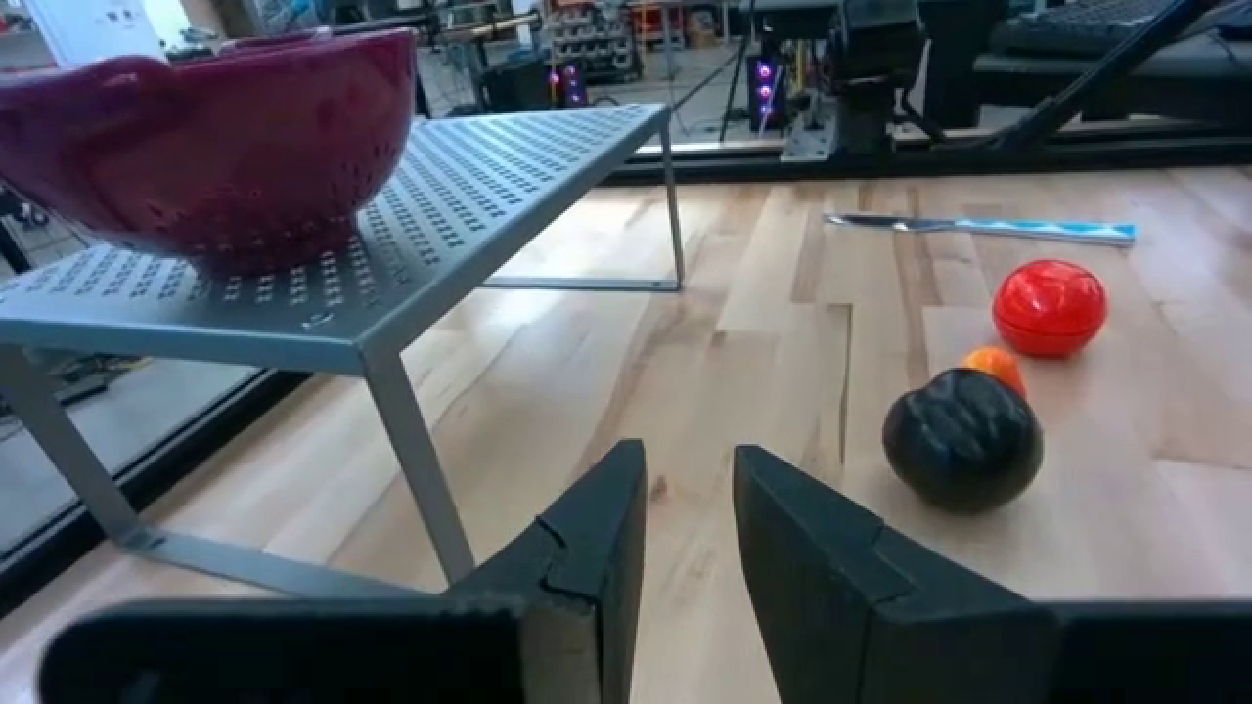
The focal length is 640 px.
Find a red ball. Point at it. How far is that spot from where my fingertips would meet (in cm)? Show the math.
Where the fingertips would meet: at (690, 468), depth: about 11.0 cm
Red ball: at (1049, 309), depth: about 33.5 cm
Ahead = object depth - fingertip depth = 33.5 - 11.0 = 22.5 cm
Right of the fingertips: about 21.3 cm
Down from the fingertips: about -4.5 cm
Distance = sqrt(ahead^2 + right^2 + down^2) = sqrt(22.5^2 + 21.3^2 + (-4.5)^2) = 31.3 cm
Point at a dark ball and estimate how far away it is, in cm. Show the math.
Position in the image: (963, 433)
Edges: (903, 479), (1028, 406)
Size in the image = sqrt((1028 - 903)^2 + (479 - 406)^2) = 145 px
Physical size: about 5.5 cm
Distance from the camera = focal length * physical size / size in the image = 640 * 5.5 / 145 = 24.3 cm
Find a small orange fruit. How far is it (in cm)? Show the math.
Position in the image: (988, 354)
Edges: (971, 352), (1021, 377)
Size in the image = sqrt((1021 - 971)^2 + (377 - 352)^2) = 56 px
Physical size: about 2.6 cm
Distance from the camera = focal length * physical size / size in the image = 640 * 2.6 / 56 = 29.7 cm
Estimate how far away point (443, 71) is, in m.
4.918
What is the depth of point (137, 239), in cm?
19.9
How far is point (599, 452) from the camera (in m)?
0.331
